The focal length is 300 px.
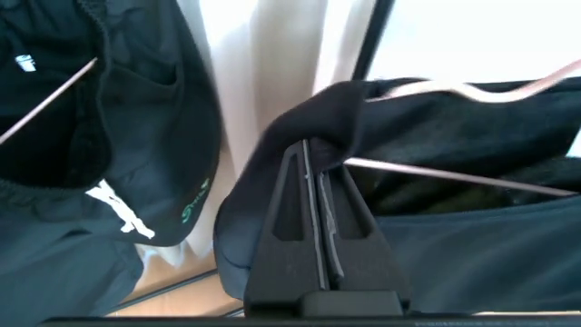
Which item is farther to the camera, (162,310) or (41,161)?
(162,310)

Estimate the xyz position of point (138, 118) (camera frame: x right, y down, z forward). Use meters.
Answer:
(-0.177, -0.054, 0.349)

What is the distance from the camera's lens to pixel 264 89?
0.561 metres

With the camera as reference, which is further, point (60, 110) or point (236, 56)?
point (236, 56)

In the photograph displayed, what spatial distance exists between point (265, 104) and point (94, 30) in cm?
34.9

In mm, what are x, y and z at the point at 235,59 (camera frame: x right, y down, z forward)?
(-83, -170, 477)

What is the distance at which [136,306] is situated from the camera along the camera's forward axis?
1.062 m

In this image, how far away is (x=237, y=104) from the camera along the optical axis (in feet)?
1.842

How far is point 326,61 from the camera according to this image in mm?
549

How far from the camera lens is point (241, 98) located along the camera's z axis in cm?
55.7

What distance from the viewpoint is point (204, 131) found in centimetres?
48.1

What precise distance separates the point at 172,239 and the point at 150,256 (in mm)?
750

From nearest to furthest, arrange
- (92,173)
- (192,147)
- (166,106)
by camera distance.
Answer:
1. (92,173)
2. (166,106)
3. (192,147)

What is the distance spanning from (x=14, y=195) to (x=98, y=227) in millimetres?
158

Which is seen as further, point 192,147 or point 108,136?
point 192,147

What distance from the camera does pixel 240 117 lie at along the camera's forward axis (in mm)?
601

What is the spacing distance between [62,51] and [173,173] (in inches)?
8.11

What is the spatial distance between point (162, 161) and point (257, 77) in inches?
8.92

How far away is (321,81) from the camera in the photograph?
1.931 feet

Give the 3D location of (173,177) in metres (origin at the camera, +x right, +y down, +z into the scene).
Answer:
(-0.172, 0.021, 0.447)

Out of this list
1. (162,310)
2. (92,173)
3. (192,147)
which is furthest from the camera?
(162,310)

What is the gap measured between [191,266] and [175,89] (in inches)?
37.91

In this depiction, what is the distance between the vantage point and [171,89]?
1.186 ft
